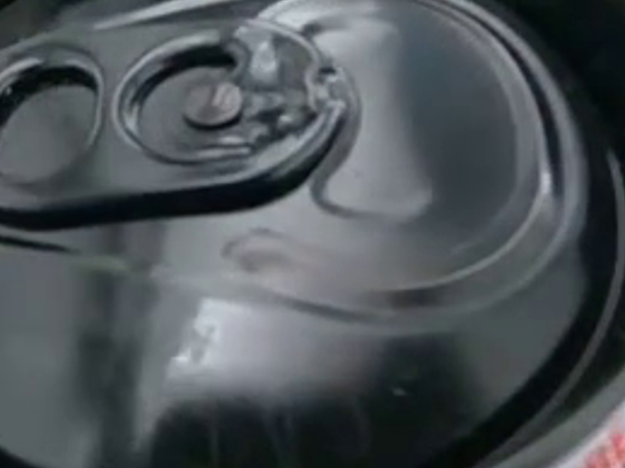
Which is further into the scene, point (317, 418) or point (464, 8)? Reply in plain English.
Comparing point (317, 418) with point (464, 8), the object at greater depth is point (464, 8).
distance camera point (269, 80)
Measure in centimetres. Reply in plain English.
Point (269, 80) sits 7.6 centimetres from the camera.
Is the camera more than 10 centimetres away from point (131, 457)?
No
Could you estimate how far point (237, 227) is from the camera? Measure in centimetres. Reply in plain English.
By my estimate, point (237, 227) is 6.8 centimetres from the camera.
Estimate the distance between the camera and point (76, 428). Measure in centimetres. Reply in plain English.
From the lens, point (76, 428) is about 6.0 centimetres away.
